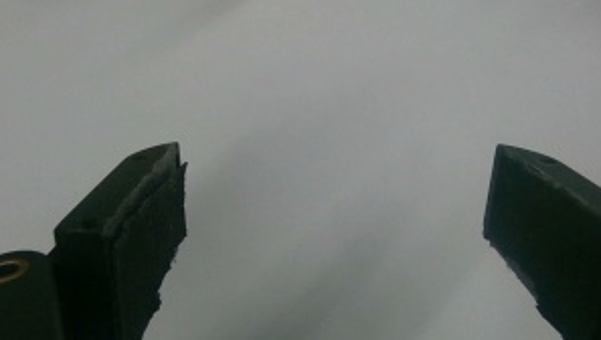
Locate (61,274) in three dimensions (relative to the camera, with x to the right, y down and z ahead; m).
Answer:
(-0.037, 0.016, 0.068)

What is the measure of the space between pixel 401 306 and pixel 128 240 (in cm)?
12.3

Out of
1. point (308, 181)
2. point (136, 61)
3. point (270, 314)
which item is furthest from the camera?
point (136, 61)

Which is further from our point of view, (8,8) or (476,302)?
(8,8)

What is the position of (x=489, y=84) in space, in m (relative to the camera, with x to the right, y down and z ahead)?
(0.096, -0.044, 0.221)

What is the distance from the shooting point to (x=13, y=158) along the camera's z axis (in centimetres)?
19.1

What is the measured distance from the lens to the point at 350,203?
18.7 centimetres

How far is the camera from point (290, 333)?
0.531ft

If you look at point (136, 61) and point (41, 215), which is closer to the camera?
point (41, 215)

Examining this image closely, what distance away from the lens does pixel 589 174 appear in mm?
197

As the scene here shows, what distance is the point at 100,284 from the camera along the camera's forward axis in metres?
0.068

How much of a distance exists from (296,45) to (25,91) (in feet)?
0.444

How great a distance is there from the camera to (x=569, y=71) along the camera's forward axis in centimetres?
22.7

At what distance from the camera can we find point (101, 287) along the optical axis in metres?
0.068

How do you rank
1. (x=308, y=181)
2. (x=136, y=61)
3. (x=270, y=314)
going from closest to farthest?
(x=270, y=314) < (x=308, y=181) < (x=136, y=61)

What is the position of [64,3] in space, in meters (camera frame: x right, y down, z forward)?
(-0.132, -0.093, 0.238)

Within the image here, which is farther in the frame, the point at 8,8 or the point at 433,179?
the point at 8,8

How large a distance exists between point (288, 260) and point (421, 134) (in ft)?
0.282

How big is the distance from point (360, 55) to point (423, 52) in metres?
0.034

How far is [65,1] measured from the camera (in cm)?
23.9

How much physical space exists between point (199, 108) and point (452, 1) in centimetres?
15.9

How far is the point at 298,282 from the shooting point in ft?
0.559

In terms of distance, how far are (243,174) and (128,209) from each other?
0.118 meters
